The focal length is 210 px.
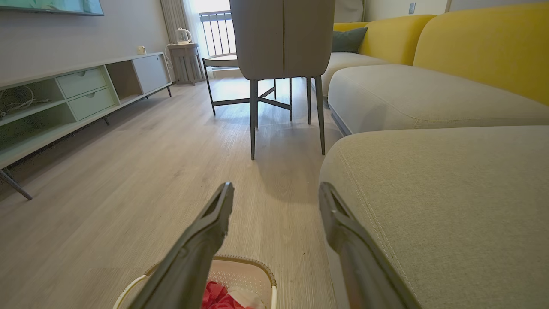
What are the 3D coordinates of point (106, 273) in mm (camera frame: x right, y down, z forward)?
(-508, 365, 621)

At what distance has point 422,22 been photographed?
1.585 meters

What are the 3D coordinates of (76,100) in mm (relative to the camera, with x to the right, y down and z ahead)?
(-1402, -369, 1460)

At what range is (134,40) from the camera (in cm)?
256.7

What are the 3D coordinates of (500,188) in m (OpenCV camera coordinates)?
(0.313, 0.050, 0.281)

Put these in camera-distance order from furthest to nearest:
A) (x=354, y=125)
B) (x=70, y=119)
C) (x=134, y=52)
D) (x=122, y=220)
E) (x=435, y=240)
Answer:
(x=134, y=52)
(x=70, y=119)
(x=354, y=125)
(x=122, y=220)
(x=435, y=240)

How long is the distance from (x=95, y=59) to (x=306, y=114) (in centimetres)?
212.2

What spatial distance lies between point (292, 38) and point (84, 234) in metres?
1.112

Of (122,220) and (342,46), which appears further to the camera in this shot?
(342,46)

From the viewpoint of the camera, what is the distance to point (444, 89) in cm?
79.4

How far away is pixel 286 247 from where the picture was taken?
0.659 meters

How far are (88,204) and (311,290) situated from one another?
1023 mm

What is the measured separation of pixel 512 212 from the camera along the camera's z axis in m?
0.244

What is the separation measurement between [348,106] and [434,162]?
2.855 ft

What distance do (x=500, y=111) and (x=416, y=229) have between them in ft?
2.080

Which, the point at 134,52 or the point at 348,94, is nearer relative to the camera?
the point at 348,94

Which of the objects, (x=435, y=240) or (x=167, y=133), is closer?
(x=435, y=240)

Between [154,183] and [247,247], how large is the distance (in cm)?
64.9

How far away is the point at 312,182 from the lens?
0.933 metres

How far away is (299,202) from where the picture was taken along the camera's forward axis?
0.830 m

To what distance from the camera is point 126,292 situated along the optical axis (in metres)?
0.418

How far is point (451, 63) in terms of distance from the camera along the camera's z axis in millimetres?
1279

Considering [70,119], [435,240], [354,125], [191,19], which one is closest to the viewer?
[435,240]
